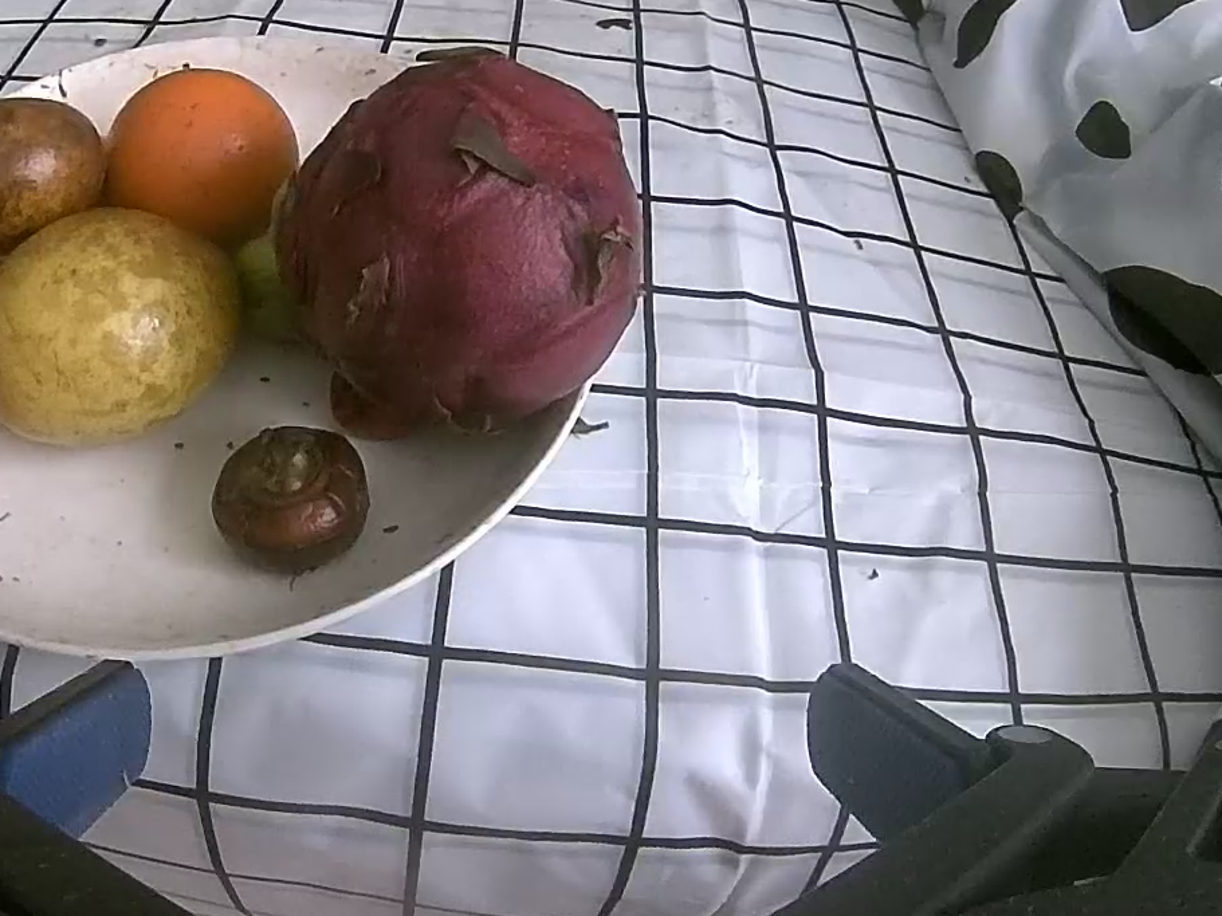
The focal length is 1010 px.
Question: If a camera held a short fixed distance away must tile images to capture a whole object, which of the small dark brown fruit @ (291, 498) or the dark red dragon fruit @ (463, 247) would need more tiles?
Answer: The dark red dragon fruit.

Question: If the photo is flipped horizontally, on which side of the small dark brown fruit @ (291, 498) would the yellow pear-like fruit @ (103, 327) appear: left or right?
Answer: Right.

Question: Imagine showing someone this image flipped left-to-right; which object would they see farther right, the yellow pear-like fruit @ (103, 327) or the dark red dragon fruit @ (463, 247)?
Answer: The yellow pear-like fruit.

Question: Starting from the centre of the picture, which direction leads toward the small dark brown fruit @ (291, 498), right or left?
Answer: Left.

